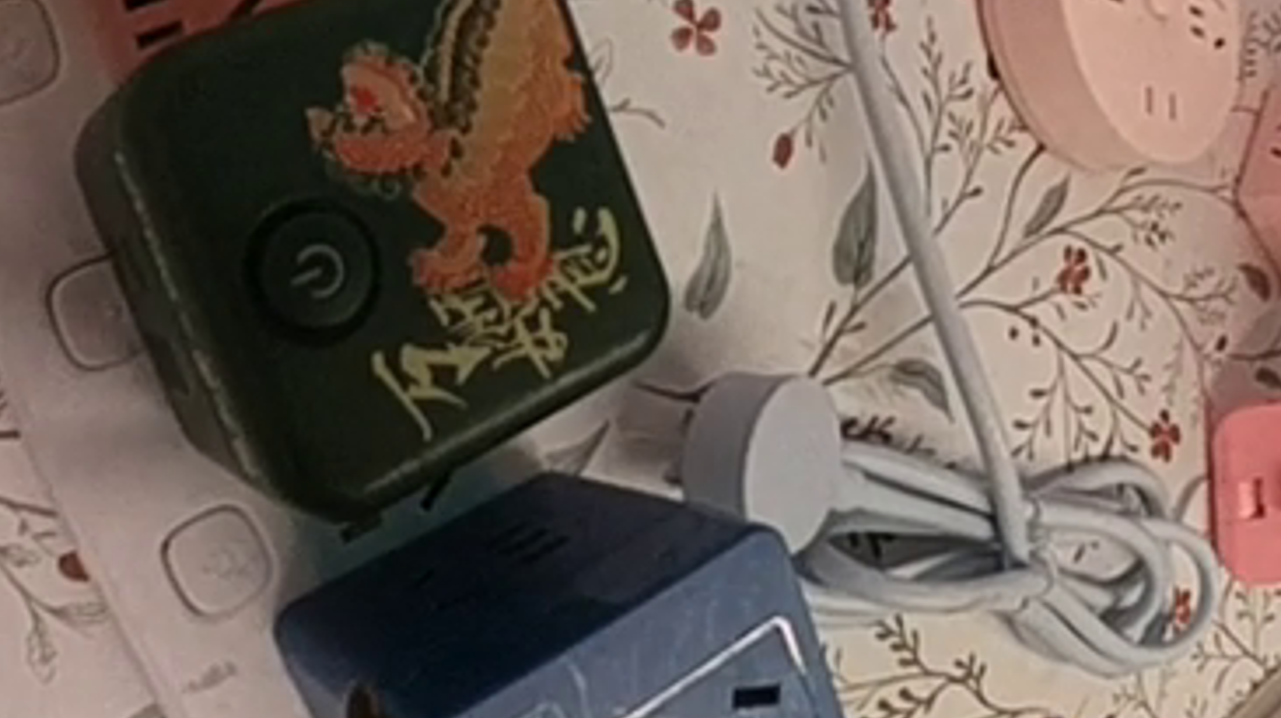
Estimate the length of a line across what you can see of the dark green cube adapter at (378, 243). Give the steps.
Real size ≈ 5.4 cm
Edge pixels: (291, 9), (460, 461)
Size in pixels = √((460 - 291)² + (461 - 9)²) = 483 px
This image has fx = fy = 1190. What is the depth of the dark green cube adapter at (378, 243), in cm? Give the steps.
Depth = focal length · real size / size in pixels = 1190 · 5.4 / 483 = 13.3 cm
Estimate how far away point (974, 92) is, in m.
0.320
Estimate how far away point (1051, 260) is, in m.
0.334
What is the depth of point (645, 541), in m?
0.159
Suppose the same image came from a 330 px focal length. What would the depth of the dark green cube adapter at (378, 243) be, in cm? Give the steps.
Depth = focal length · real size / size in pixels = 330 · 5.4 / 483 = 3.7 cm
